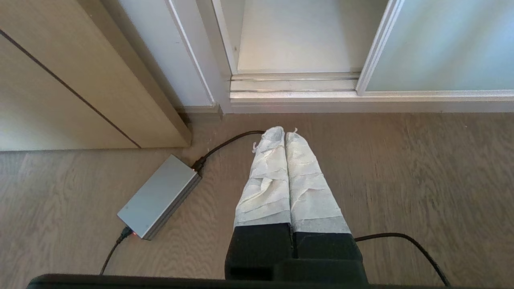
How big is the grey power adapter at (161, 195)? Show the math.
Actual size ≈ 20.4 cm
Endpoints: (132, 229), (188, 166)
Size in the image = √((188 − 132)² + (229 − 166)²) = 84 px
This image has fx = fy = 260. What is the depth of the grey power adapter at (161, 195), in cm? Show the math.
Distance = focal length × actual size ÷ size in the image = 260 × 20.4 ÷ 84 = 63.1 cm
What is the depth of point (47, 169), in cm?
81.2
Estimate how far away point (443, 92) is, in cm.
73.1
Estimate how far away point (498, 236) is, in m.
0.632
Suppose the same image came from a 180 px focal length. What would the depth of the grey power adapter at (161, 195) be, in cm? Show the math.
Distance = focal length × actual size ÷ size in the image = 180 × 20.4 ÷ 84 = 43.7 cm
